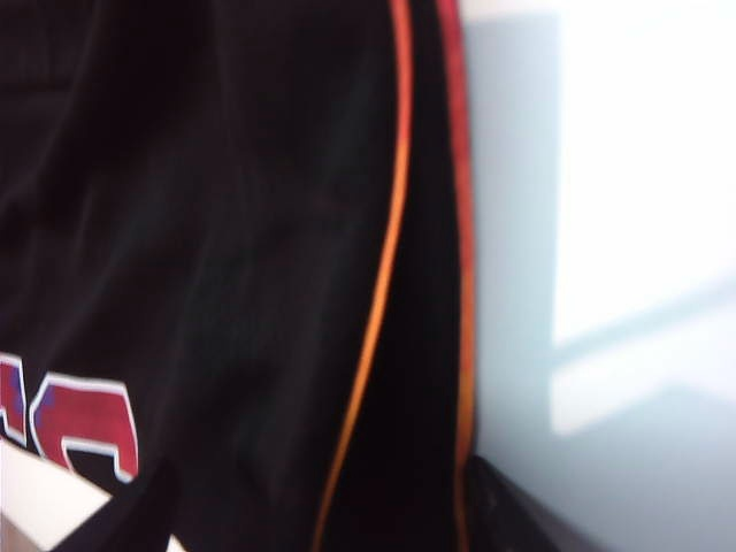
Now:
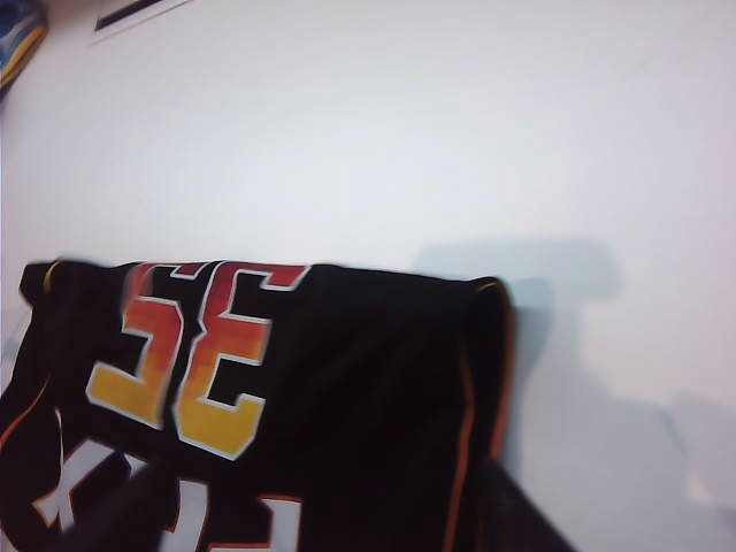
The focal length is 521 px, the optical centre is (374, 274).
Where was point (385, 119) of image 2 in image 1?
out of view
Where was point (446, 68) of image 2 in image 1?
out of view
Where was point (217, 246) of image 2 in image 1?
out of view
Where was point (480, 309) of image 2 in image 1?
out of view
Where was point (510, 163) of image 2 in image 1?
out of view
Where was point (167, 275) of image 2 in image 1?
out of view
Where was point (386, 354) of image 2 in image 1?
out of view
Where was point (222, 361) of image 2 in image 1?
out of view
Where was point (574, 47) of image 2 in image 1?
out of view
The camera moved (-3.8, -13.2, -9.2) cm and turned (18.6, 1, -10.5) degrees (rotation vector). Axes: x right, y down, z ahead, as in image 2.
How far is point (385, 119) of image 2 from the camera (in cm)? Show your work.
Same point in image 1: out of view, so can't triangulate
Depth ≈ 29.1 cm
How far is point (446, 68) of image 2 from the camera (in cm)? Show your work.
Same point in image 1: out of view, so can't triangulate
Depth ≈ 27.4 cm
